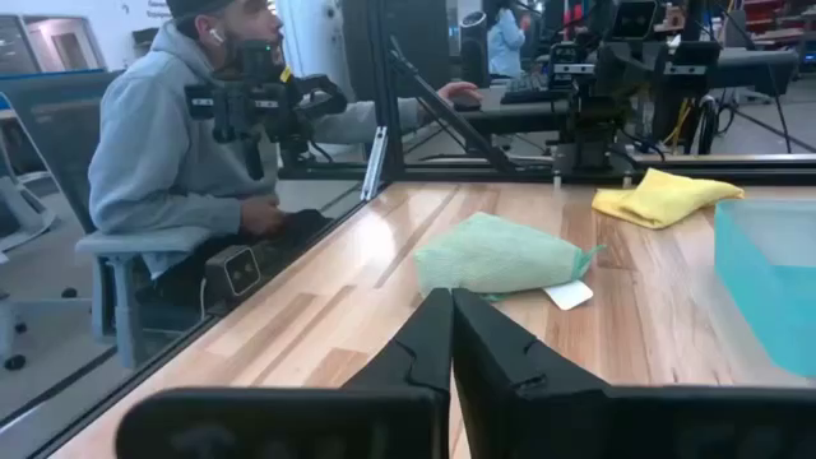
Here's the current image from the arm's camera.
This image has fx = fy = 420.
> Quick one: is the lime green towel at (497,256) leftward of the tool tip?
No
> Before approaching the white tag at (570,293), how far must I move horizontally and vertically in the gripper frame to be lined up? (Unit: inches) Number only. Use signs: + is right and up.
[5.7, -5.6]
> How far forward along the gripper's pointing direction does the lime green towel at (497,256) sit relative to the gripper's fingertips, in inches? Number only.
10.9
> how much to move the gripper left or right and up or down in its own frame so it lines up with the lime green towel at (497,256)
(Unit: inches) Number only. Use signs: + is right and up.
[3.0, -4.4]
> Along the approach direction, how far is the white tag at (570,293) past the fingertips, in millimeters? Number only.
259
